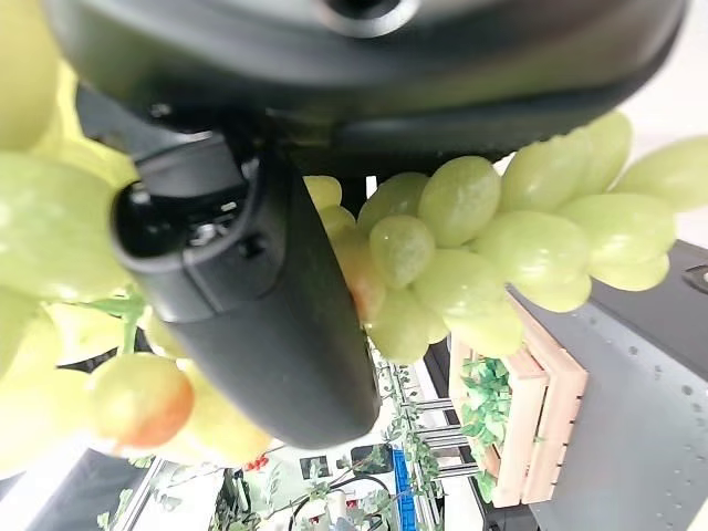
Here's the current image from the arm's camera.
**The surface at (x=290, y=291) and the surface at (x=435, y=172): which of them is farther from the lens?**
the surface at (x=435, y=172)

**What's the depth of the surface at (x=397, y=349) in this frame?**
around 10.1 cm

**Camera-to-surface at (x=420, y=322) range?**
around 10.3 cm

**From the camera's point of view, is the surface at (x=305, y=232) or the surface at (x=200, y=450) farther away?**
the surface at (x=200, y=450)

